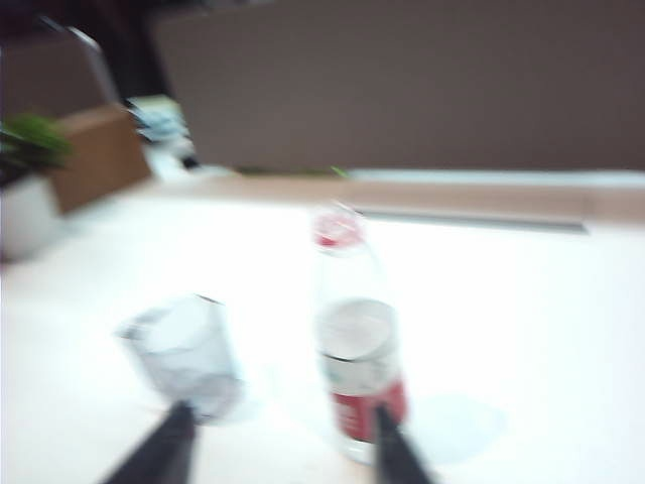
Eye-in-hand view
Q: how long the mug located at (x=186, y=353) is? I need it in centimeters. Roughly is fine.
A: I'd put the mug located at (x=186, y=353) at 12 centimeters.
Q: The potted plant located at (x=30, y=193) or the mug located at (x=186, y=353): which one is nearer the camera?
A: The mug is closer to the camera.
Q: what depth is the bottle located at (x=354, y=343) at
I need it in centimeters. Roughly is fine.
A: About 30 centimeters from the camera.
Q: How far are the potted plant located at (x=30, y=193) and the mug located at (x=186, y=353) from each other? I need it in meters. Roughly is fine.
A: 0.64 meters
